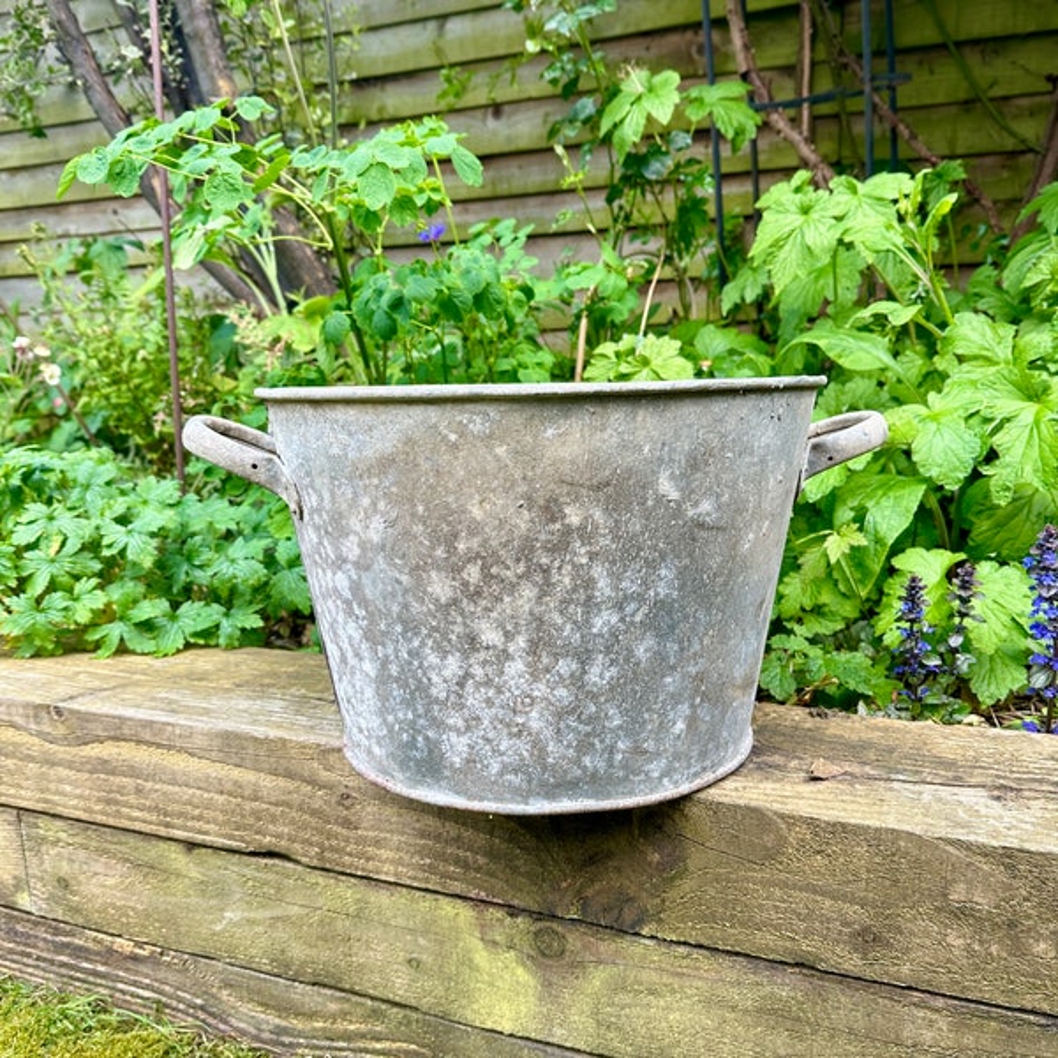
- Who's closer to the camera, the serrated green leaf at (998, 607) or the galvanised metal tub at (540, 573)?
= galvanised metal tub
- For the galvanised metal tub at (540, 573), is its width over 0.8 m?
= No
- distance camera the green leaf at (796, 231)
[meters] Number only.
= 1.48
- What's the depth to the tub side handle at (242, 454) (meters)? Number only.
= 1.16
